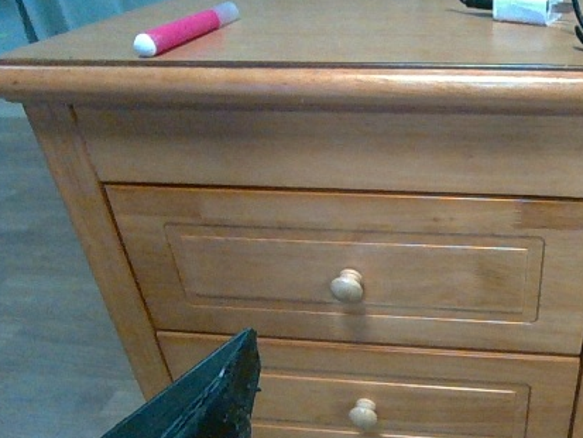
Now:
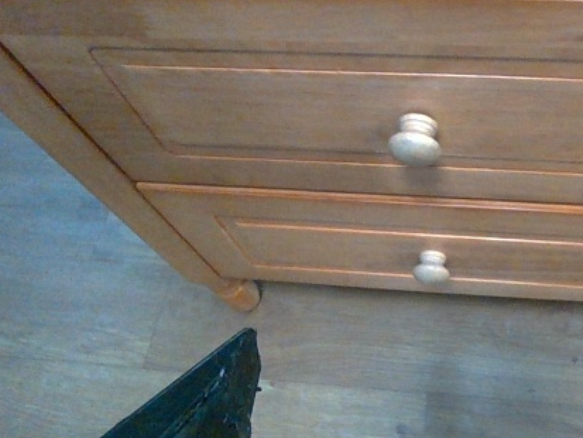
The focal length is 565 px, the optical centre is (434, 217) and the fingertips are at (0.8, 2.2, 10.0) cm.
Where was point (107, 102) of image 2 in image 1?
[161, 261]
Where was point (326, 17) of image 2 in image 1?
[301, 206]
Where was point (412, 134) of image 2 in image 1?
[345, 278]
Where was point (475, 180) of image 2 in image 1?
[390, 325]
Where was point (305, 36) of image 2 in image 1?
[288, 217]
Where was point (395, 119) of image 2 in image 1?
[337, 273]
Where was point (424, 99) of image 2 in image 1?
[353, 260]
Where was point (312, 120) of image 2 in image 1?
[286, 276]
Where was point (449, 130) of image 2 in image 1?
[370, 283]
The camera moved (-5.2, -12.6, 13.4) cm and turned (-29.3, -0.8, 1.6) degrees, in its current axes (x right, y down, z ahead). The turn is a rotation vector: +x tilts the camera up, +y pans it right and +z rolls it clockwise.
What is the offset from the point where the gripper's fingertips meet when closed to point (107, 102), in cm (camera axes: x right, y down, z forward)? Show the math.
Match in image 1: (161, 261)
Lens distortion: small
With the camera's turn undone = (161, 261) rotated by (29.3, 0.8, -1.6) degrees = (143, -35)
Disparity in y = -35 − 102 = -137 px
Pixels from centre = -35 − 217 = -252 px
Depth = (focal length × move down − pixels from centre × move ahead) ÷ disparity = (565 × (-12.6) − (-252) × 13.4) ÷ (-137) = (-7119 − (-3376.8)) ÷ (-137) = -3742.2 ÷ (-137) = 27.3 cm
Right of the camera ≈ -16.0 cm
Down from the camera ≈ -5.6 cm
From the fingertips = (right, down, depth) − fingertips = (-16.0, -5.6, 27.3) − (0.8, 2.2, 10.0) = (-16.8, -7.8, 17.3) cm
Between the fingers? no
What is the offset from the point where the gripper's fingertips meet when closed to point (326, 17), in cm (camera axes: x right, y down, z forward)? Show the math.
Match in image 1: (301, 206)
Lens distortion: small
With the camera's turn undone = (301, 206) rotated by (29.3, 0.8, -1.6) degrees = (284, -109)
Disparity in y = -109 − 17 = -126 px
Pixels from centre = -109 − 217 = -326 px
Depth = (focal length × move down − pixels from centre × move ahead) ÷ disparity = (565 × (-12.6) − (-326) × 13.4) ÷ (-126) = (-7119 − (-4368.4)) ÷ (-126) = -2750.6 ÷ (-126) = 21.8 cm
Right of the camera = (x − centre x) × depth ÷ focal length = (326 − 434) × 21.8 ÷ 565 = -4.2 cm
Down from the camera = (y − centre y) × depth ÷ focal length = (17 − 217) × 21.8 ÷ 565 = -7.7 cm
From the fingertips = (right, down, depth) − fingertips = (-4.2, -7.7, 21.8) − (0.8, 2.2, 10.0) = (-5.0, -9.9, 11.8) cm
Between the fingers? no
